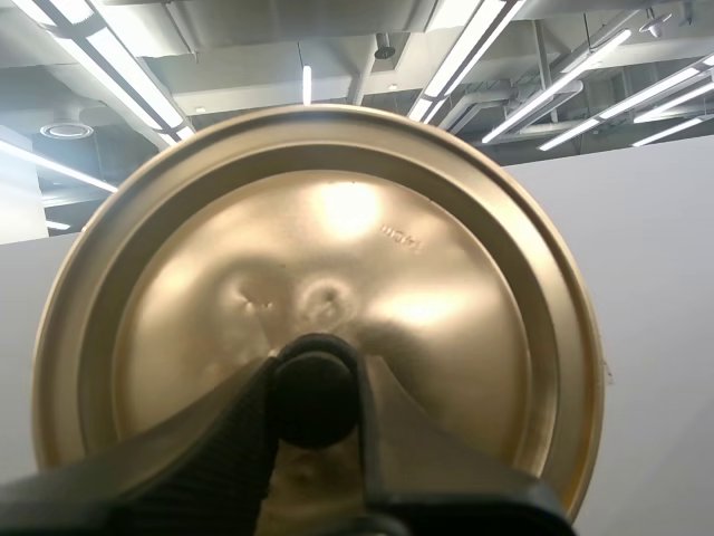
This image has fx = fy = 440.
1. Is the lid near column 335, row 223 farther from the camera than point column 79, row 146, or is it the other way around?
point column 79, row 146
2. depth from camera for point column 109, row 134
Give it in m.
3.352
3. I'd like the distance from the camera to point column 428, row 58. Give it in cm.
311.9
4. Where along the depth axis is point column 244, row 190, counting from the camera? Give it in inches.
6.2
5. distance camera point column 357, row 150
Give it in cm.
15.4
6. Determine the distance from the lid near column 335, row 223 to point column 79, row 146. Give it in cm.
380.5
